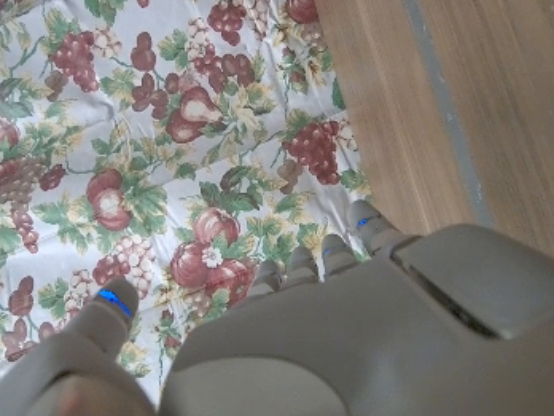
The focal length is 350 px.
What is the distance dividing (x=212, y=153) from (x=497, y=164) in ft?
1.23

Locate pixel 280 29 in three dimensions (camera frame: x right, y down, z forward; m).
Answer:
(0.004, -0.248, 0.528)

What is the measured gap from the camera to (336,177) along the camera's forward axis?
504mm

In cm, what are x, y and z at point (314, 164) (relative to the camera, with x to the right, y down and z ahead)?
(5.0, -5.6, 50.4)

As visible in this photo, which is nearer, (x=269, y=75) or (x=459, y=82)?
(x=459, y=82)

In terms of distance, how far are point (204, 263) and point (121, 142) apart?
0.22m

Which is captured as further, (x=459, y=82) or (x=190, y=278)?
(x=190, y=278)

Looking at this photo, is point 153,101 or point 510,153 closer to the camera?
point 510,153

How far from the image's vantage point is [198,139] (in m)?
0.53

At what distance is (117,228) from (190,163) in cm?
14.1

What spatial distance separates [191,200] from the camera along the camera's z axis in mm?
489

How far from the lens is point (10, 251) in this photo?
1.715 feet

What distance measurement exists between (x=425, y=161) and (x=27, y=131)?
1.969 ft

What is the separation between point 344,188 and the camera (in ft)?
1.65

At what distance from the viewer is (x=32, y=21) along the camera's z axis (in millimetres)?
529

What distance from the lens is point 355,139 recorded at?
1.647 feet

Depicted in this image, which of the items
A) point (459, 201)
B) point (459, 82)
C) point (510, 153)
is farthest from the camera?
point (459, 201)

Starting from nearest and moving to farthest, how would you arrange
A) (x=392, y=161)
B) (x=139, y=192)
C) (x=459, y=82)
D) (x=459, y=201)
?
(x=459, y=82) → (x=459, y=201) → (x=392, y=161) → (x=139, y=192)

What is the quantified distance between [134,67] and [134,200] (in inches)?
8.20

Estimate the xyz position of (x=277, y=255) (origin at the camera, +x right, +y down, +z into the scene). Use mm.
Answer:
(-1, 61, 499)

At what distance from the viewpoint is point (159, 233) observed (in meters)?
0.50

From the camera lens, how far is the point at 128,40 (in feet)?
1.77

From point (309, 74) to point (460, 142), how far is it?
12.99 inches
